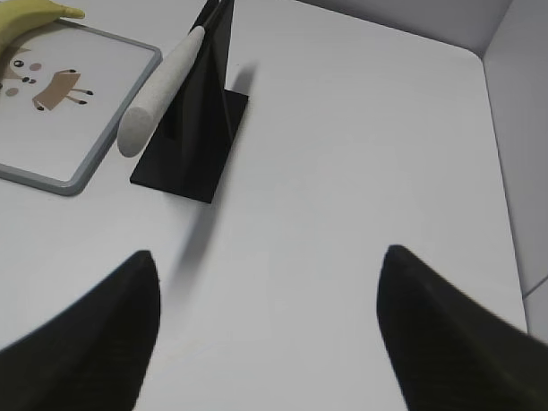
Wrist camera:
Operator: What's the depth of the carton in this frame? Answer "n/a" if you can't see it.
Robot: n/a
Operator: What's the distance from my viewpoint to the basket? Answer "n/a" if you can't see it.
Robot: n/a
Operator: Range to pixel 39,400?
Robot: Around 0.063 metres.
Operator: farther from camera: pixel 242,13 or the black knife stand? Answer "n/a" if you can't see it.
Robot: Pixel 242,13.
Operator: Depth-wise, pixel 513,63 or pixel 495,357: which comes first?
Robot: Pixel 495,357.
